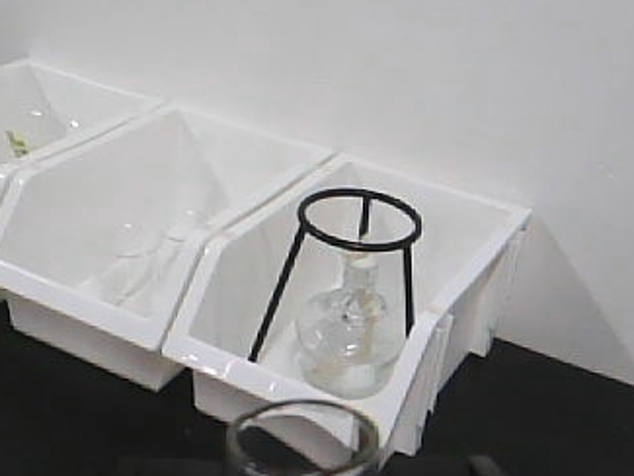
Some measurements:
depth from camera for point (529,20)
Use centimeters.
65.2 centimeters
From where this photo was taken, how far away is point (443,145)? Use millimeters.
715 millimeters
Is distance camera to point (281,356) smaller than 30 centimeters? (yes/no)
no
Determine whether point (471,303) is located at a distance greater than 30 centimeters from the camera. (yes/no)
yes
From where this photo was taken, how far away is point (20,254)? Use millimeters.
674 millimeters
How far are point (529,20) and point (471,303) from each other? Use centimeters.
19.4 centimeters
